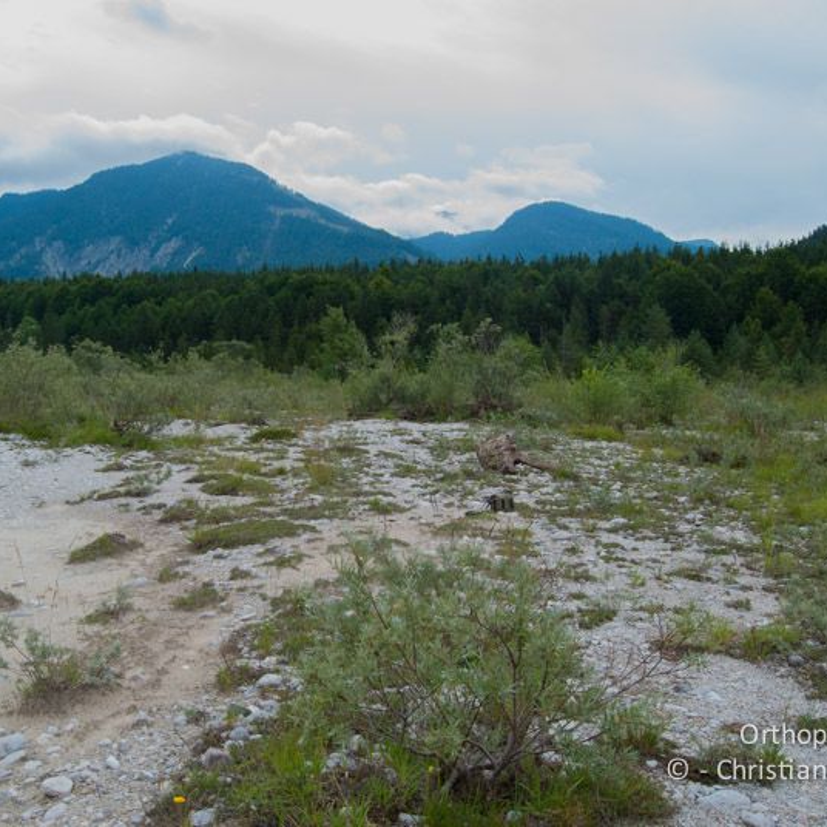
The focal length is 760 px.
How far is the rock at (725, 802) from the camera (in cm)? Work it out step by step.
Edges: (700, 799), (750, 802)
True size ≈ 27.0 cm
Apparent size = √((750 - 700)² + (802 - 799)²) = 50 px
Distance from the camera = focal length · true size / apparent size = 760 · 27.0 / 50 = 410.4 cm
